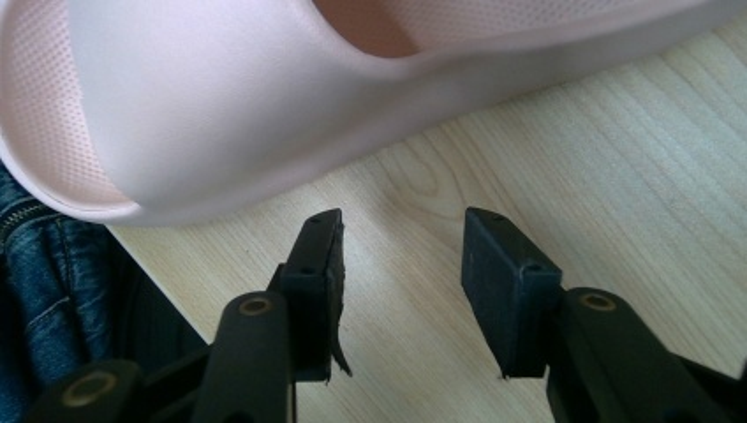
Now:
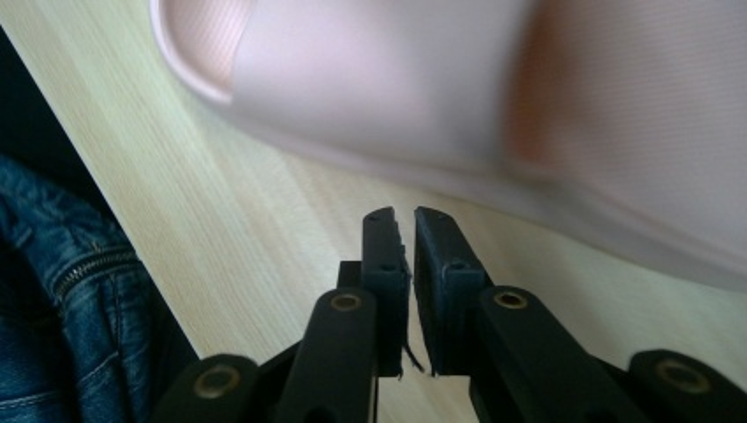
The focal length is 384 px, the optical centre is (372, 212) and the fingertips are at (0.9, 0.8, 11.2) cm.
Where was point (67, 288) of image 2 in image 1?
[7, 231]
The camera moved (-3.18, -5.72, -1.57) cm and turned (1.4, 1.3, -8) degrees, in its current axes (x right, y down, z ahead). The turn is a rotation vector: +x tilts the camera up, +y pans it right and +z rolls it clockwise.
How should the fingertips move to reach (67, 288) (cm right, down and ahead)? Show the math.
In image 1: (7, 231)
Lens distortion: small
Corrected for the turn = (7, 231) rotated by (-1.4, -1.3, 8) degrees = (-10, 188)
Disparity in y = 188 - 288 = -100 px
Pixels from centre = 188 - 212 = -24 px
Depth = (focal length * move down - pixels from centre * move ahead) / disparity = (384 * (-5.72) - (-24) * (-1.57)) / (-100) = (-2196.48 - 37.68) / (-100) = -2234.16 / (-100) = 22.3 cm
Right of the camera ≈ -17.9 cm
Down from the camera ≈ 4.5 cm
Offset = (right, down, depth) - fingertips = (-17.9, 4.5, 22.3) - (0.9, 0.8, 11.2) = (-18.8, 3.7, 11.1) cm
Between the fingers? no
